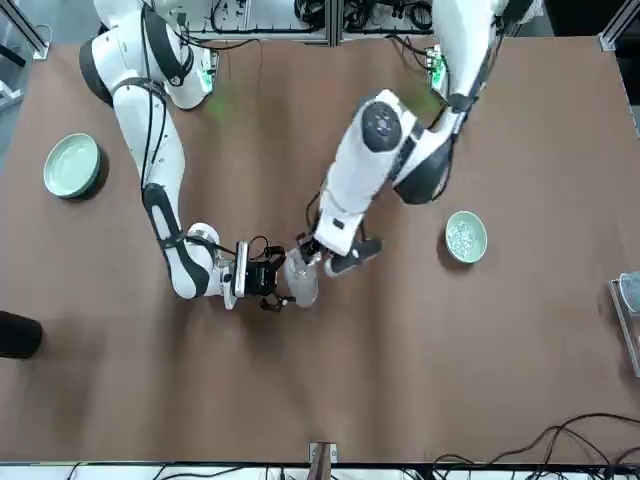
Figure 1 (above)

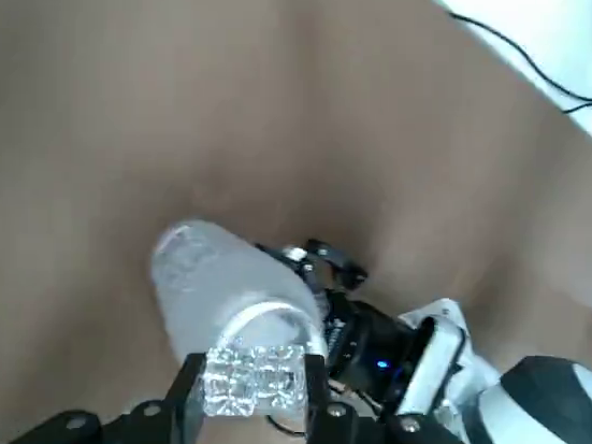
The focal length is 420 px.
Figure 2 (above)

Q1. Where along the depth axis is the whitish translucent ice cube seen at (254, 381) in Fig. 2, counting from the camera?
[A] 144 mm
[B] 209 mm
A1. [A]

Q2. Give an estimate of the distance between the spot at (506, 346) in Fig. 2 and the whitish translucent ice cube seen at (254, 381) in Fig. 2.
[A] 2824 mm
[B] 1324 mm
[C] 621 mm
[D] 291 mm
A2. [C]

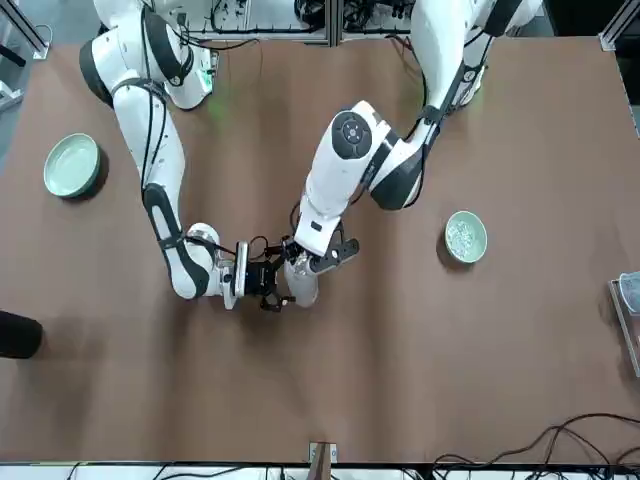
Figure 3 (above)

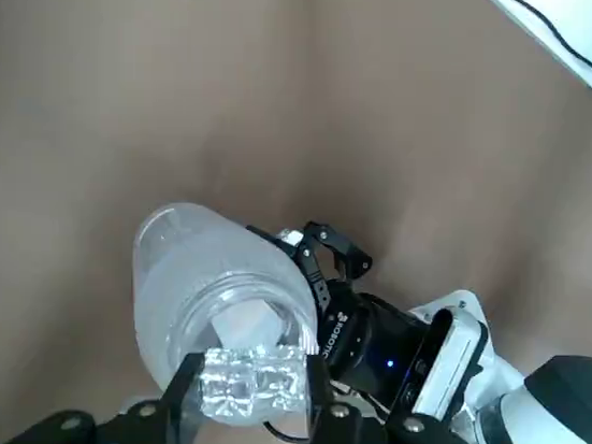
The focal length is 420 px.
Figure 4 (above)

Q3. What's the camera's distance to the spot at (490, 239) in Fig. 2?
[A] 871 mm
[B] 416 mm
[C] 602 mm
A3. [C]

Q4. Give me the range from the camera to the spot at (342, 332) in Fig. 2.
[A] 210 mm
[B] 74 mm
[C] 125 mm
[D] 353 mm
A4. [D]

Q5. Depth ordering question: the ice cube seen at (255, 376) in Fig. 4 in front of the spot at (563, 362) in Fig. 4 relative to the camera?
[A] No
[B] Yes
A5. [B]

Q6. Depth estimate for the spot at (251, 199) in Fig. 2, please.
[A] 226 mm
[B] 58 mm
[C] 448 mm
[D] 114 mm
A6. [C]

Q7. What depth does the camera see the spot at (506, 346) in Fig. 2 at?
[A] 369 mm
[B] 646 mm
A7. [B]

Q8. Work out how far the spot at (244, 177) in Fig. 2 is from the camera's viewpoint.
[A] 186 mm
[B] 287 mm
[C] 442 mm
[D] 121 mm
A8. [C]

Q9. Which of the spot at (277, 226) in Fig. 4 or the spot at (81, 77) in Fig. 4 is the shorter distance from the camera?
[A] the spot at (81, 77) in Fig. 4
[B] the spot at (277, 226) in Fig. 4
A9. [A]

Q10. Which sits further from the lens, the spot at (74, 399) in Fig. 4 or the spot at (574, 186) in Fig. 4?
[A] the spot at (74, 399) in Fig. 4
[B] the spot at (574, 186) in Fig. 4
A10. [B]

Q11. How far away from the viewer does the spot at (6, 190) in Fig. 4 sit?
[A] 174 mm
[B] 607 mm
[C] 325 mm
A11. [C]

